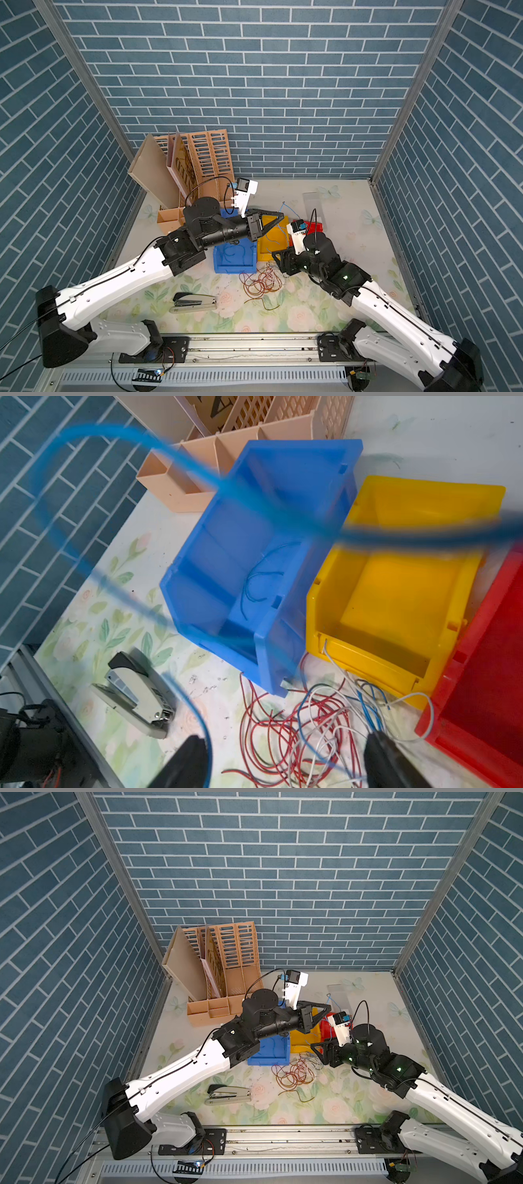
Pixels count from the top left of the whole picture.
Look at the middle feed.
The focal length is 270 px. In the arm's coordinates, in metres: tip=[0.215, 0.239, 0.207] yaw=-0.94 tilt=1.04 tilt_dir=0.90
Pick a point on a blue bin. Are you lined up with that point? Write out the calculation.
Blue bin: pixel (265, 543)
Going straight down, the gripper lands at: (363, 752)
Error right in the image ≈ -0.103 m
Error up in the image ≈ 0.252 m
Image right, in the arm's axes = (cos(yaw), sin(yaw)) = (cos(-0.94), sin(-0.94)) = (0.590, -0.808)
Image up, in the arm's axes = (-sin(yaw), cos(yaw)) = (0.808, 0.590)
Move = error right × image right + error up × image up = -0.103 × (0.590, -0.808) + 0.252 × (0.808, 0.590) = (0.143, 0.232) m
Goal = tip + move = (0.215, 0.239) + (0.143, 0.232) = (0.358, 0.471) m
Length of the move = √(0.143² + 0.232²) = 0.273 m
Lined up (within 0.02 m)? 0.273 ≥ 0.02, so no
